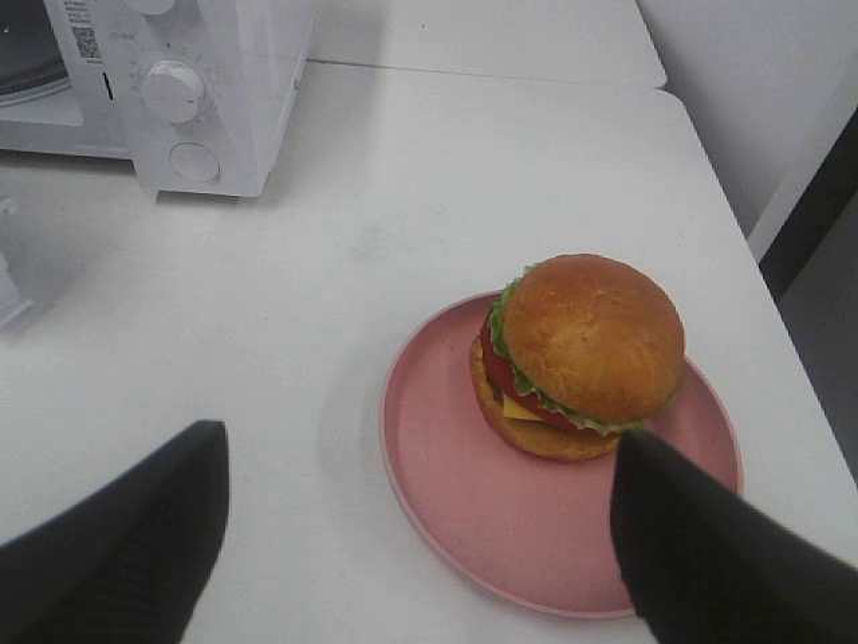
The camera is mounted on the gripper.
The sideways correction needed to align the end effector with the pink plate located at [443, 470] is 1.1 cm to the right.
In this image, the burger located at [582, 357] sits on the gripper's right.
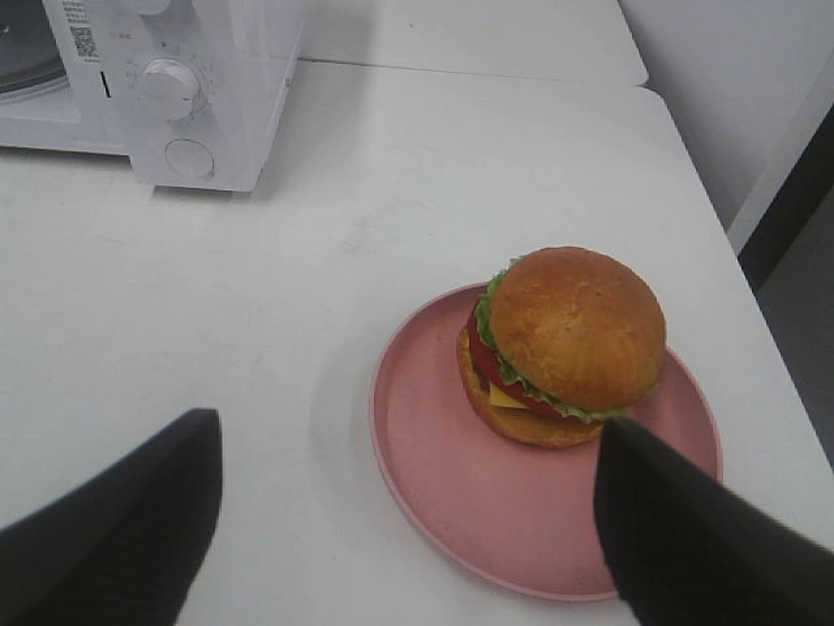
The sideways correction needed to align the end effector with the pink plate located at [443, 457] is 1.9 cm to the right.
In this image, the burger located at [574, 342] sits on the gripper's right.
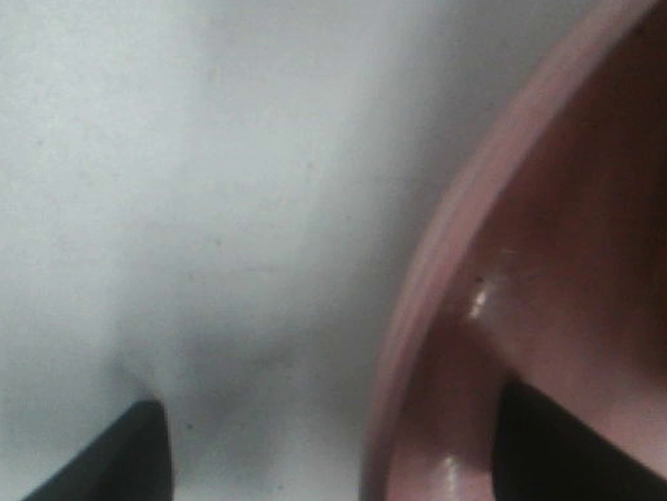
The sideways correction needed to align the end effector with the pink plate located at [397, 349] is 1.2 cm to the right.
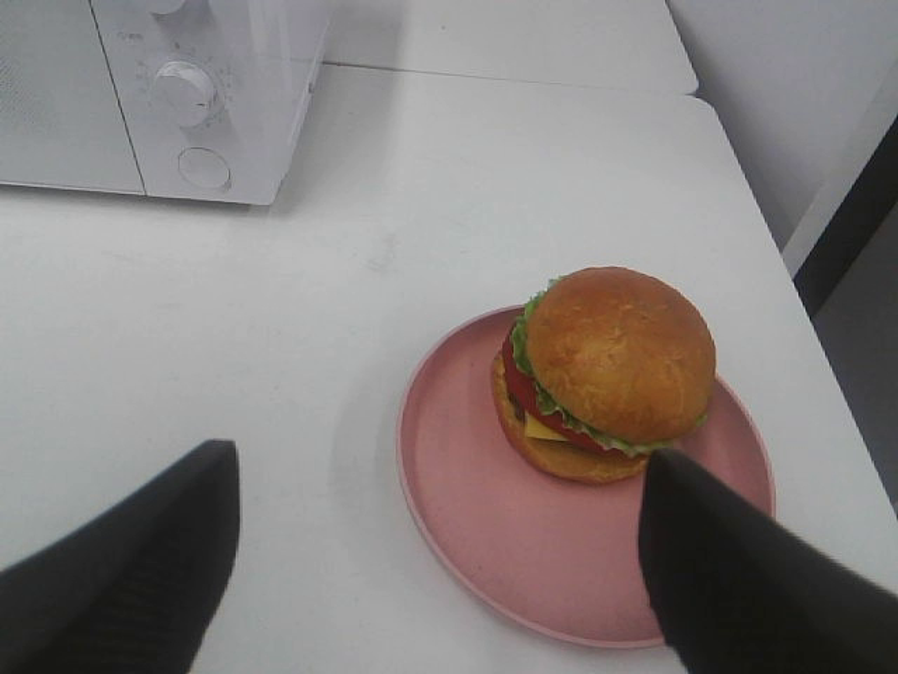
The sideways correction needed to align the end effector with the tall round burger located at [606, 374] is 7.7 cm to the right.
